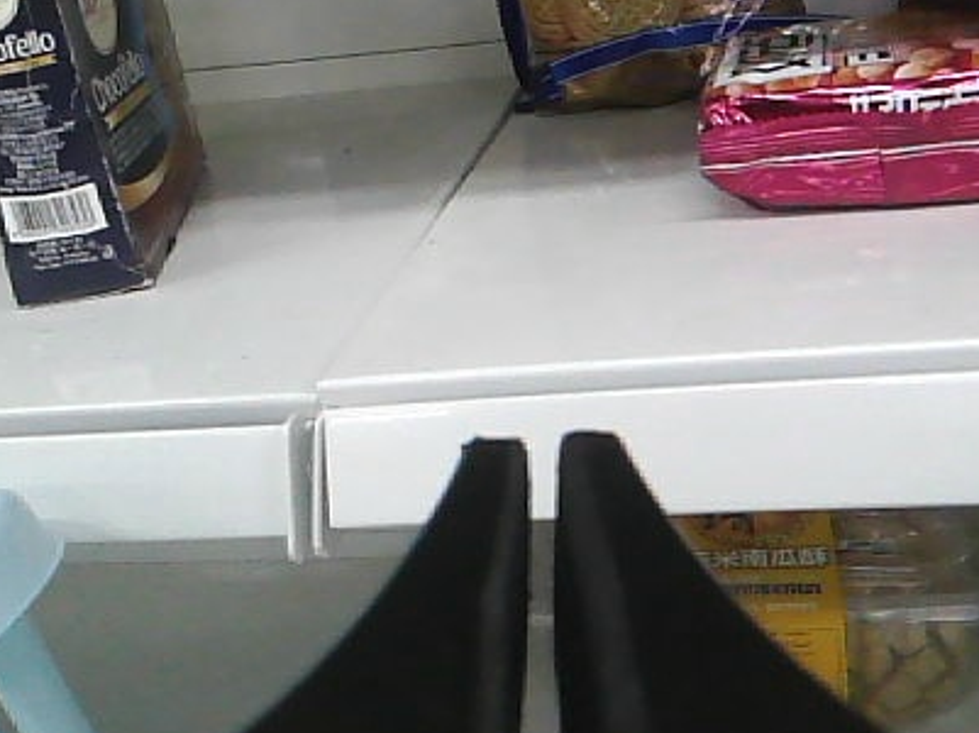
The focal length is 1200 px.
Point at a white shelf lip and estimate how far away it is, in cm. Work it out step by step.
Pixel: (780, 423)
Endpoints: (818, 382), (825, 507)
Size in the image = √((825 - 818)² + (507 - 382)²) = 125 px
True size ≈ 2.7 cm
Distance from the camera = focal length · true size / size in the image = 1200 · 2.7 / 125 = 25.9 cm
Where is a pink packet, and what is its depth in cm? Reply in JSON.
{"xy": [928, 103], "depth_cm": 33.6}
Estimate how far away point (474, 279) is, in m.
0.355
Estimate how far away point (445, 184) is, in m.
0.463
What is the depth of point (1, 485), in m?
0.323
